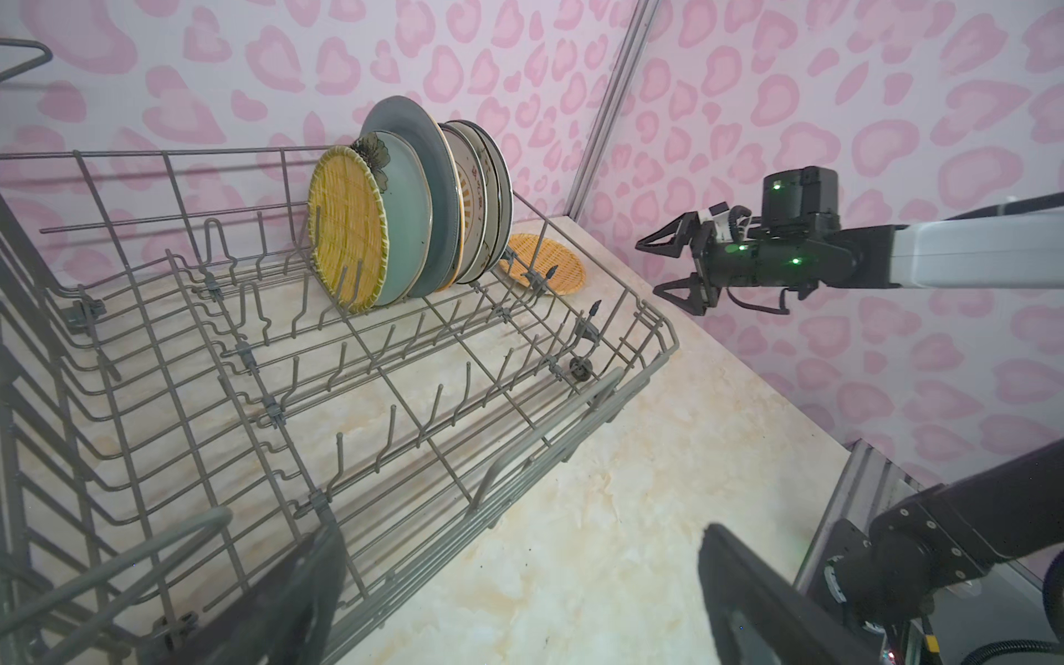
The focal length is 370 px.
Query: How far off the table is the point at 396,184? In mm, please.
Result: It's 169 mm up.
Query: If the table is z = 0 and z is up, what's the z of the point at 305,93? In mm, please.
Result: Its height is 200 mm.
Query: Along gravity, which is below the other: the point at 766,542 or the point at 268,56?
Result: It's the point at 766,542.
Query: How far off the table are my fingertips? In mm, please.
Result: The tips are 287 mm up.
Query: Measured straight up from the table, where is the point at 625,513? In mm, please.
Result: Its height is 0 mm.
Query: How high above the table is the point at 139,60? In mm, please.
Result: Its height is 217 mm.
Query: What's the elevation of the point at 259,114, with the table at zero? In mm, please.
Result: Its height is 174 mm.
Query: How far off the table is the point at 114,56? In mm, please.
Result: It's 219 mm up.
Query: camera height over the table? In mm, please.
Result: The camera is at 385 mm.
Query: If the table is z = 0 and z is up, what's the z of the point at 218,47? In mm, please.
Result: It's 236 mm up.
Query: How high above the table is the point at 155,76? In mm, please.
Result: It's 204 mm up.
